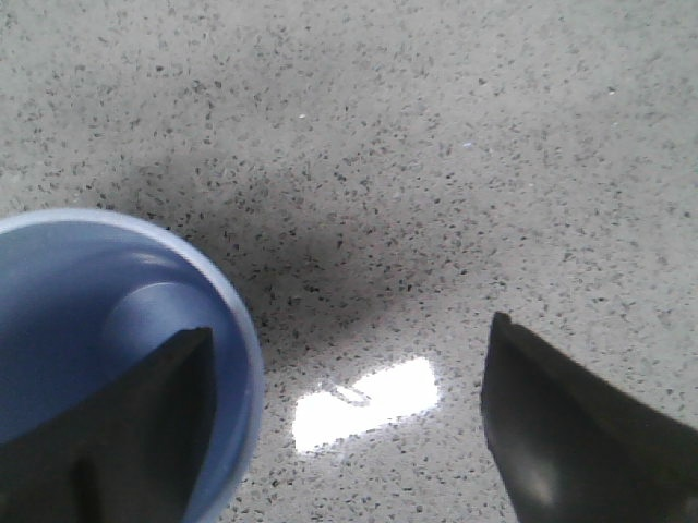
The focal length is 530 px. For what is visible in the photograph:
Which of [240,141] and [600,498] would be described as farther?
[240,141]

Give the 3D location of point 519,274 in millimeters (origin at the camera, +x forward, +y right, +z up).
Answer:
(239, 76, -16)

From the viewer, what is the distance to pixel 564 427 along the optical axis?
0.274 feet

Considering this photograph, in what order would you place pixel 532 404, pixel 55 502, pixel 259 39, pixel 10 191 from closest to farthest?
pixel 55 502 < pixel 532 404 < pixel 10 191 < pixel 259 39

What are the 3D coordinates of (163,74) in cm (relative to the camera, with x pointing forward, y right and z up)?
(22.4, -7.8, 6.8)

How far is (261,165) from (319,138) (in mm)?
27

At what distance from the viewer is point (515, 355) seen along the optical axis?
3.91 inches

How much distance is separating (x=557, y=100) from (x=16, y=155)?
23.3 cm

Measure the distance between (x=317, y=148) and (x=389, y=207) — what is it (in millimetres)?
40

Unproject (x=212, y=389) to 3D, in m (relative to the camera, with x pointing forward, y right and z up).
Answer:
(0.110, -0.028, -0.031)

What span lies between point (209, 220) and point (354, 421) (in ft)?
0.336

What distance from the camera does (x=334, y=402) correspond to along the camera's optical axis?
222 millimetres

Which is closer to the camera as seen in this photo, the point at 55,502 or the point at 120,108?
the point at 55,502

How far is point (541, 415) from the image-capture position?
90 mm

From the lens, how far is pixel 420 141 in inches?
9.38

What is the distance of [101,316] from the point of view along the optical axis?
0.679 feet

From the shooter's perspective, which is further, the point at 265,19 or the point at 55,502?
the point at 265,19

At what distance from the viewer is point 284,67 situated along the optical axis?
23.3cm

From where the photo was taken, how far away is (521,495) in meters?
0.095

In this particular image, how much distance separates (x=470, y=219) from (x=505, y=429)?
0.146 meters

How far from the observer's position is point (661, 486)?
6.3cm

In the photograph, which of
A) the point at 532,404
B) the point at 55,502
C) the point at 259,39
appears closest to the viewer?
the point at 55,502

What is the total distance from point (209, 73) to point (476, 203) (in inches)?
5.05
